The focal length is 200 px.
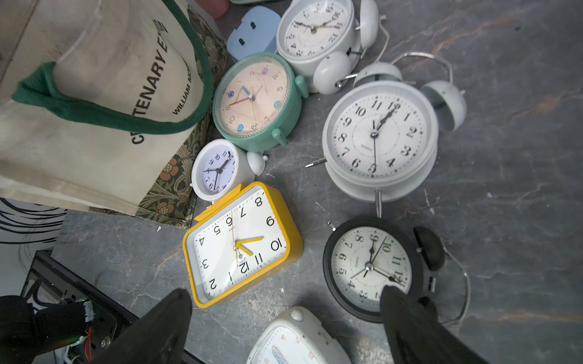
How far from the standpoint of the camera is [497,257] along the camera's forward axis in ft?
0.583

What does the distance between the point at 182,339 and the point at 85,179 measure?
0.216 meters

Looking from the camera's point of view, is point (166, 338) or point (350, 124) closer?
point (166, 338)

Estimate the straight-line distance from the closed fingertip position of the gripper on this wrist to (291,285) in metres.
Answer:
0.166

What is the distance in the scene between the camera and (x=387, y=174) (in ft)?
0.630

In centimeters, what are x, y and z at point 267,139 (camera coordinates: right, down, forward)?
(-2.4, -5.0, 26.1)

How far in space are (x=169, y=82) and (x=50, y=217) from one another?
62.9 centimetres

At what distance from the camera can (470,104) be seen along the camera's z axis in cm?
21.3

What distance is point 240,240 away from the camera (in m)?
0.252

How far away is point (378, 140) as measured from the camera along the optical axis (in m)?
0.202

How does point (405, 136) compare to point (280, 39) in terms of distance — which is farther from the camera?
point (280, 39)

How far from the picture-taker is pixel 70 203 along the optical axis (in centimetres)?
24.8

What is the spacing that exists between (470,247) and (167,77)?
0.338m

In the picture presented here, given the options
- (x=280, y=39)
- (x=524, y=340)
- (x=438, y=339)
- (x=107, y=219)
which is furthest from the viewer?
(x=107, y=219)

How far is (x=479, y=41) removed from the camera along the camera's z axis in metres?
0.224

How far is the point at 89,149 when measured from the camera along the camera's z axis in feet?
0.662

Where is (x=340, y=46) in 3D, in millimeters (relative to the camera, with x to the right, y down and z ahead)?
(66, -150, 243)

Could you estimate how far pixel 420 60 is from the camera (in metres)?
0.245

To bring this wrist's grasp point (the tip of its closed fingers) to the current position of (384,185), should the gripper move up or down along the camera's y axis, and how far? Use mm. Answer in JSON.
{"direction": "up", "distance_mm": 47}

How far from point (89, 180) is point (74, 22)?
0.137 m

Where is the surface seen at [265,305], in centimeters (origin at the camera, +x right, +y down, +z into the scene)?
(-2.5, 14.5, 25.5)

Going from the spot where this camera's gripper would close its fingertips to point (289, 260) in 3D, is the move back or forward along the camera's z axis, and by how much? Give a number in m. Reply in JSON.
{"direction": "forward", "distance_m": 0.135}

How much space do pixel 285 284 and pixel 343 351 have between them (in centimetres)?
8.5

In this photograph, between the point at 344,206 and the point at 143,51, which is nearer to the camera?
the point at 143,51

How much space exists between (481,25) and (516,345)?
293 mm

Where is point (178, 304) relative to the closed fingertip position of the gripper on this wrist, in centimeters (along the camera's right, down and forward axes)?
(-4.6, -0.2, -0.9)

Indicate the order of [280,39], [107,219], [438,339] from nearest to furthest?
[438,339] < [280,39] < [107,219]
